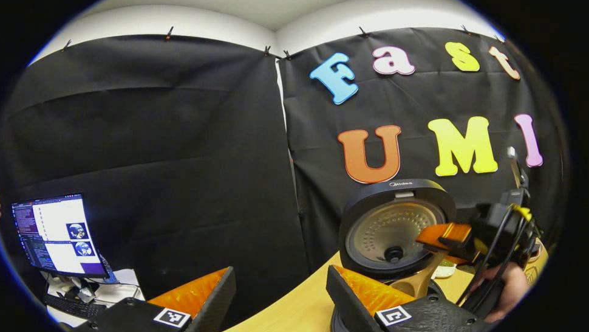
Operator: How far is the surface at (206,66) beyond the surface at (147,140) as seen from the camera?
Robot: 19.2 cm more distance.
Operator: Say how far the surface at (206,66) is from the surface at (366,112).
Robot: The distance is about 82.4 cm.
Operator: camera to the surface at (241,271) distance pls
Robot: Roughly 76.5 cm.
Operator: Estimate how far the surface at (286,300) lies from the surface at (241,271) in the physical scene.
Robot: Estimated: 41.6 cm.
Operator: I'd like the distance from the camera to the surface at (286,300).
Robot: Estimated at 43.9 cm.
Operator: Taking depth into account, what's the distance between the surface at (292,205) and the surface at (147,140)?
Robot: Estimated: 80.9 cm.
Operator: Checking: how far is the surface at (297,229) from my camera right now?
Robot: Somewhere near 105.5 cm.
